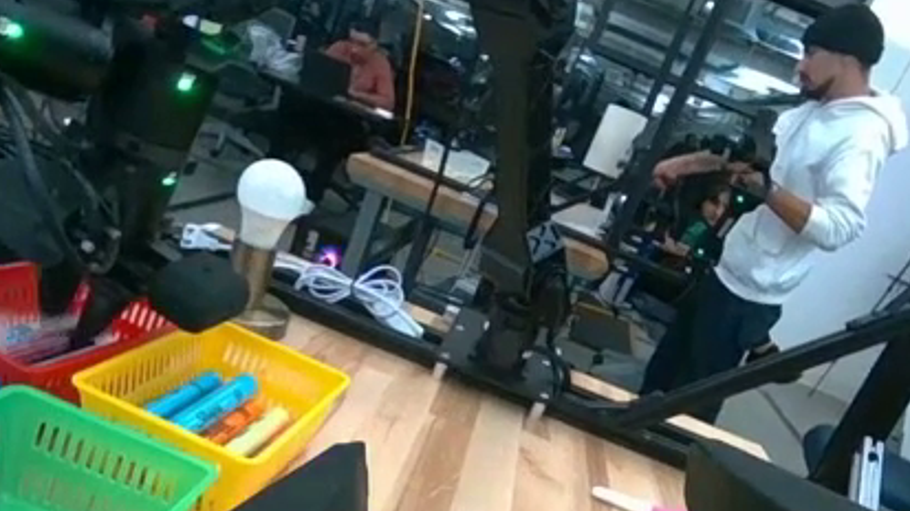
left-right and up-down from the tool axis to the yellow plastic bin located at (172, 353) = 0.206 metres left / 0.105 metres down
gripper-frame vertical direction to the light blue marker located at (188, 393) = down
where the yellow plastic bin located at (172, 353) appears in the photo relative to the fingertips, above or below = above
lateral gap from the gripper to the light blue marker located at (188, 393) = 0.196 metres left
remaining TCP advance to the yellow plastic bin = 0.342 metres
